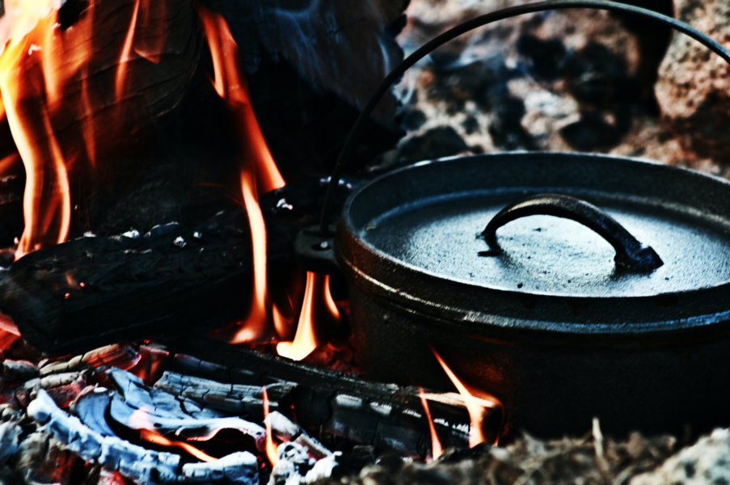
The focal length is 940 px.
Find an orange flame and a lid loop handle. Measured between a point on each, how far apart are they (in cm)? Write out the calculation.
Orange flame: at (259, 244), depth ≈ 66.0 cm
Lid loop handle: at (583, 217), depth ≈ 50.8 cm
Offset in the image plane ≈ 19.4 cm
Depth offset = 66.0 - 50.8 = 15.2 cm
Straight-line distance = sqrt(offset in the image plane^2 + depth offset^2) = sqrt(19.4^2 + 15.2^2) = 24.6 cm
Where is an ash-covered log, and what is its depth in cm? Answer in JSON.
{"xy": [338, 399], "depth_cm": 54.9}
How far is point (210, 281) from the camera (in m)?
0.633
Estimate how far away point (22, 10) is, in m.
0.645
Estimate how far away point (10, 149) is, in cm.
67.9
